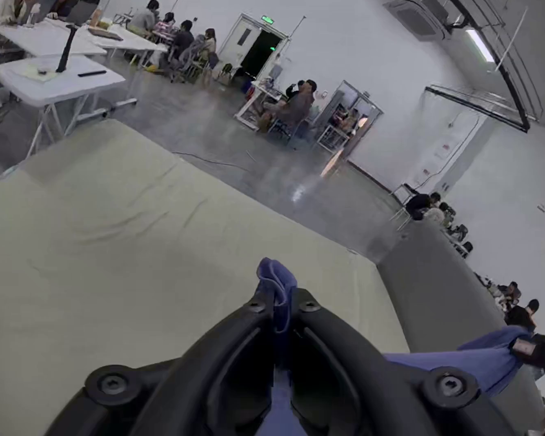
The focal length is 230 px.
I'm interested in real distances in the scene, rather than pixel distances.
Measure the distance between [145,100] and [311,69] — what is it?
4.931 m

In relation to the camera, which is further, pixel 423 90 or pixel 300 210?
pixel 423 90

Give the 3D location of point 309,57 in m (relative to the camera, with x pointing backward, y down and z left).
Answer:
(-5.406, -4.466, -1.031)

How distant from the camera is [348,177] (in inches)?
230.97

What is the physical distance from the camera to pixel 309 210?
3.069 metres

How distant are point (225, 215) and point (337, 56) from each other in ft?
21.508

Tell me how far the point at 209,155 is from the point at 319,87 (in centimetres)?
501.6

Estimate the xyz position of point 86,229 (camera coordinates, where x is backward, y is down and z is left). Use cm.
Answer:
(-58.9, 5.5, 59.0)

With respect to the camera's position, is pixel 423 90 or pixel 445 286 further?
pixel 423 90

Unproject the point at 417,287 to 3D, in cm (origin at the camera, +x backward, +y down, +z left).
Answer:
(-116.9, 43.5, -84.3)

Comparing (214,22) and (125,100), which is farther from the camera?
(214,22)

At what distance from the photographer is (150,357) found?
47.8 cm

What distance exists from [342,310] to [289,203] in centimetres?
192.5

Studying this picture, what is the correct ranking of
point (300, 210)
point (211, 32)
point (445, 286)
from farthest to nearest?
point (211, 32) → point (300, 210) → point (445, 286)

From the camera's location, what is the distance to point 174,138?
2.358m

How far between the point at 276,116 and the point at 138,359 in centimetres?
409.4

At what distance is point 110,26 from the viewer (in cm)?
138.8

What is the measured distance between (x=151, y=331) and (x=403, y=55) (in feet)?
26.541

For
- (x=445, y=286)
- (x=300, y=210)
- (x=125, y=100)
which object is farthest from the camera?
(x=300, y=210)

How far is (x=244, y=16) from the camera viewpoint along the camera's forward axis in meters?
4.690

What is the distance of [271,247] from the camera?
1096mm

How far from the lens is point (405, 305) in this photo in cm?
119.1

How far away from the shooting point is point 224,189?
1222 mm
